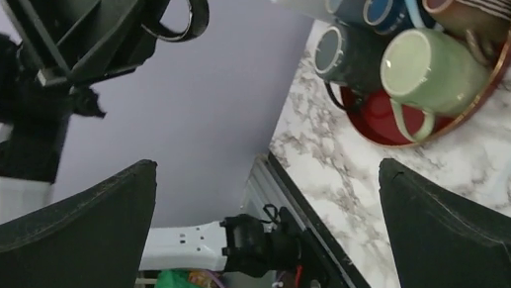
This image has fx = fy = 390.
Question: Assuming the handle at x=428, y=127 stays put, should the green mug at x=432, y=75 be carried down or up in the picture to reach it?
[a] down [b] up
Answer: [a] down

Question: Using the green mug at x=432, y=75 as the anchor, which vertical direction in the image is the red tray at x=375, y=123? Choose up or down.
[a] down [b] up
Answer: [a] down

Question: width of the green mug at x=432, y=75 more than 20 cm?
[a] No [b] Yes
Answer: [a] No

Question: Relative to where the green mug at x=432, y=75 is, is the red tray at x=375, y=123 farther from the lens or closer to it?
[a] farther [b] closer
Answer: [a] farther

